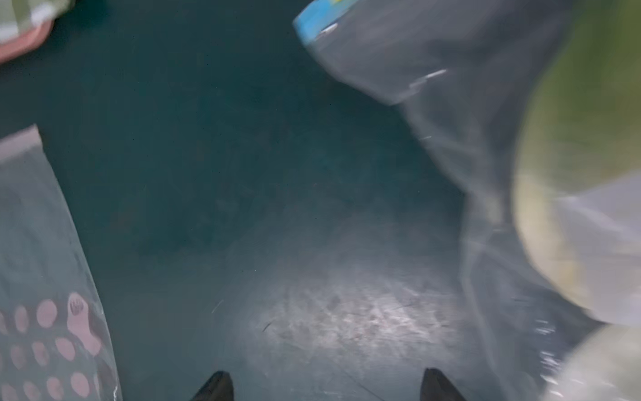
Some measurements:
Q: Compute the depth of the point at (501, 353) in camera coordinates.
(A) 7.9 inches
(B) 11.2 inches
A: (A) 7.9 inches
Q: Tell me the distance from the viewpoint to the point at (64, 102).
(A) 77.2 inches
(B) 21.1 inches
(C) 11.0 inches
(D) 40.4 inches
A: (C) 11.0 inches
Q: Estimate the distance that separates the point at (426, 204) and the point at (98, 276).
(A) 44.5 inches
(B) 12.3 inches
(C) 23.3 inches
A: (B) 12.3 inches
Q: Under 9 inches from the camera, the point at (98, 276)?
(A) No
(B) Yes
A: (A) No
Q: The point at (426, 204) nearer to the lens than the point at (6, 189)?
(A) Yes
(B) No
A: (A) Yes
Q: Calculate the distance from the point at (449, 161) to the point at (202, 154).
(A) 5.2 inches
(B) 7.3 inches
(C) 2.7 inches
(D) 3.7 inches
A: (B) 7.3 inches
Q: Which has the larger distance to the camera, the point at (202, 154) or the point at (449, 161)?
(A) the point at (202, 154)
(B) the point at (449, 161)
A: (A) the point at (202, 154)
